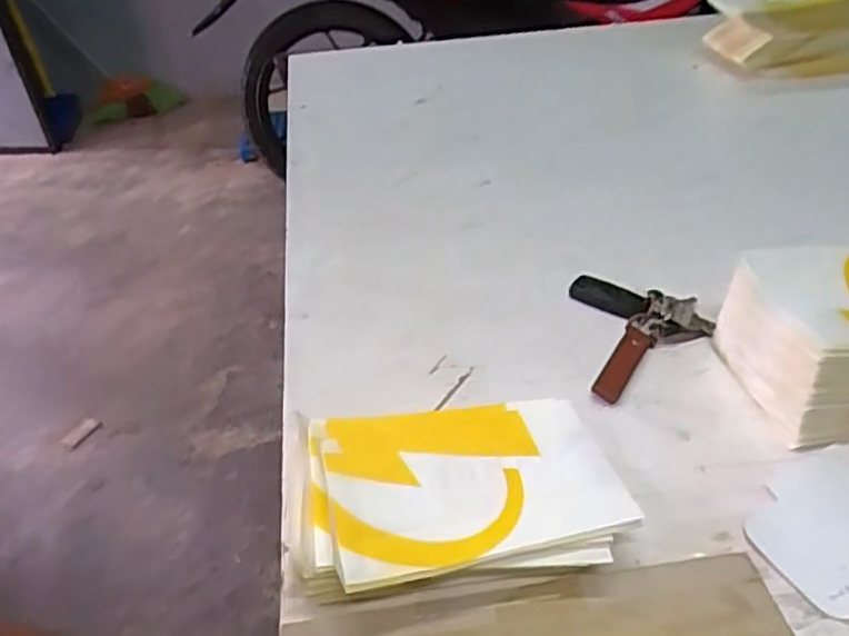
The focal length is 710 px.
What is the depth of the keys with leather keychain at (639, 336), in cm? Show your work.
Endpoints: (570, 297), (696, 298)
Physical size ≈ 10.2 cm
Size in pixels = √((696 - 570)² + (298 - 297)²) = 126 px
Distance from the camera = focal length · physical size / size in pixels = 710 · 10.2 / 126 = 57.5 cm
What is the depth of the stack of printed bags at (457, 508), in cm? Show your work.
Endpoints: (313, 529), (611, 464)
Physical size ≈ 19.2 cm
Size in pixels = √((611 - 313)² + (529 - 464)²) = 305 px
Distance from the camera = focal length · physical size / size in pixels = 710 · 19.2 / 305 = 44.7 cm
